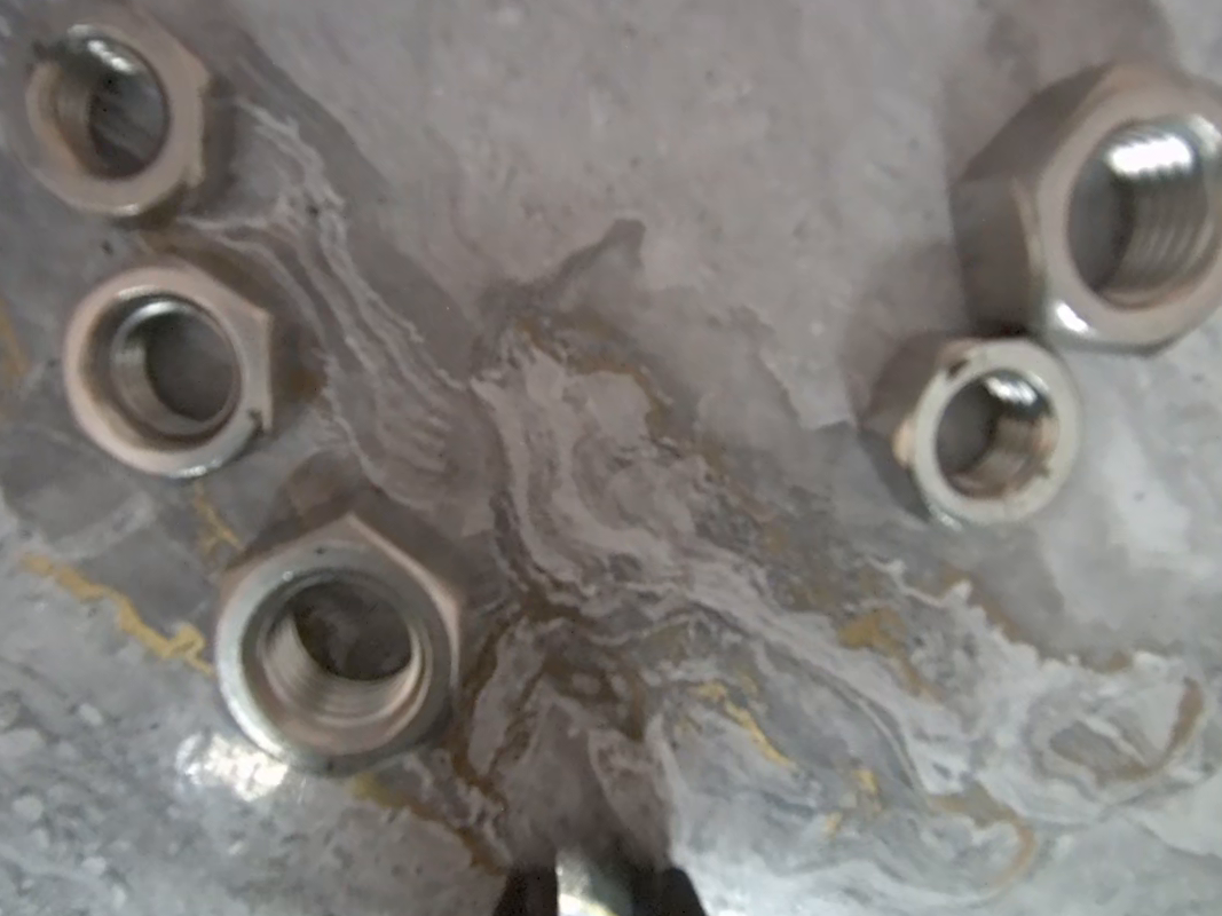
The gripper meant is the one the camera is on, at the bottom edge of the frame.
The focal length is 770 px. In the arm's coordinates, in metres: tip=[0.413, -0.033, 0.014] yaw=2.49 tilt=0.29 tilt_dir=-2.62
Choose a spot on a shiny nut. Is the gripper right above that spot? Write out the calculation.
Shiny nut: pixel (108, 113)
Going straight down, the gripper lands at: (596, 896)
Offset right in the image ~ -0.046 m
Offset up in the image ~ 0.085 m
Image right, in the arm's axes = (cos(yaw), sin(yaw)) = (cos(2.49), sin(2.49)) = (-0.795, 0.606)
Image up, in the arm's axes = (-sin(yaw), cos(yaw)) = (-0.606, -0.795)
Move = offset right * image right + offset up * image up = -0.046 * (-0.795, 0.606) + 0.085 * (-0.606, -0.795) = (-0.015, -0.095) m
Goal = tip + move = (0.413, -0.033) + (-0.015, -0.095) = (0.398, -0.128) m
Length of the move = sqrt((-0.015)**2 + (-0.095)**2) = 0.096 m
Lined up (within 0.02 m)? 0.096 >= 0.02, so no
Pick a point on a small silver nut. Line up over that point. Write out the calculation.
Small silver nut: pixel (170, 342)
Going straight down, the gripper lands at: (596, 896)
Offset right in the image ~ -0.043 m
Offset up in the image ~ 0.064 m
Image right, in the arm's axes = (cos(yaw), sin(yaw)) = (cos(2.49), sin(2.49)) = (-0.795, 0.606)
Image up, in the arm's axes = (-sin(yaw), cos(yaw)) = (-0.606, -0.795)
Move = offset right * image right + offset up * image up = -0.043 * (-0.795, 0.606) + 0.064 * (-0.606, -0.795) = (-0.005, -0.077) m
Goal = tip + move = (0.413, -0.033) + (-0.005, -0.077) = (0.408, -0.110) m
Length of the move = sqrt((-0.005)**2 + (-0.077)**2) = 0.077 m
Already lined up (within 0.02 m)? 0.077 >= 0.02, so no
